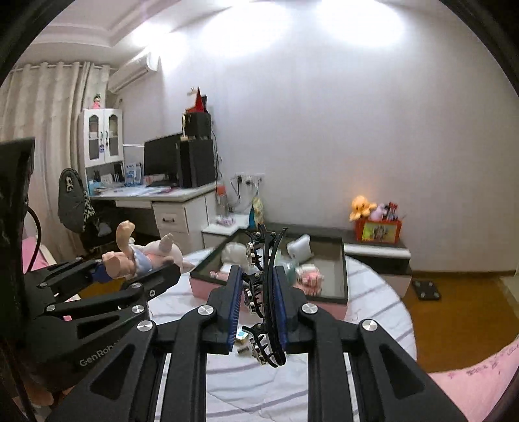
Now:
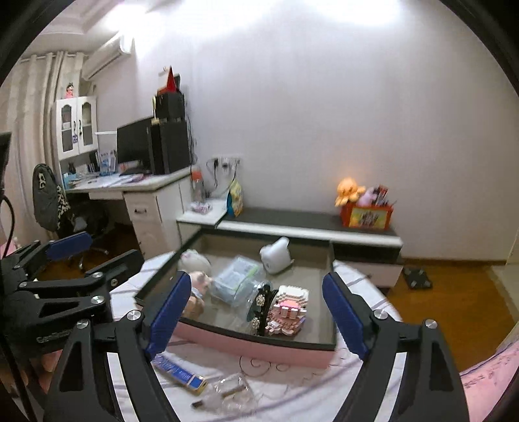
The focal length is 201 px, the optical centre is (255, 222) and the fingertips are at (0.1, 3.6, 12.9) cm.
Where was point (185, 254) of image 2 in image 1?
[229, 245]
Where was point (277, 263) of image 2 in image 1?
[301, 254]
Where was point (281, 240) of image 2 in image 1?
[303, 237]
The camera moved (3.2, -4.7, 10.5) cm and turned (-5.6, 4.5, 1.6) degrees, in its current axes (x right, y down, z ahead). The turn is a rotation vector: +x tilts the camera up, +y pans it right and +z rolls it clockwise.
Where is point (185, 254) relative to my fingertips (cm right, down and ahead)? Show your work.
Match in image 1: (229, 245)
Lens distortion: too large to triangulate
Depth by eye ≈ 35.0 cm
Right of the camera ≈ -12.9 cm
Down from the camera ≈ 6.0 cm
From the fingertips = (right, down, depth) − fingertips = (-12.9, 6.0, 35.0) − (0.1, 3.6, 12.9) = (-13.0, 2.4, 22.1) cm
Between the fingers? no
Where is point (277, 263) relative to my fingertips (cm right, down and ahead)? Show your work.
Match in image 1: (301, 254)
Lens distortion: small
With the camera's turn undone = (301, 254) rotated by (5.6, -4.5, -1.6) degrees = (285, 233)
Disparity in y = 233 − 263 = -30 px
Pixels from centre = 233 − 222 = 11 px
Depth = (focal length × move down − pixels from centre × move ahead) / disparity = (201 × (-4.7) − 11 × 10.5) / (-30) = (-944.7 − 115.5) / (-30) = -1060.2 / (-30) = 35.3 cm
Right of the camera ≈ 3.9 cm
Down from the camera ≈ 7.4 cm
From the fingertips = (right, down, depth) − fingertips = (3.9, 7.4, 35.3) − (0.1, 3.6, 12.9) = (3.8, 3.8, 22.4) cm
Between the fingers? no
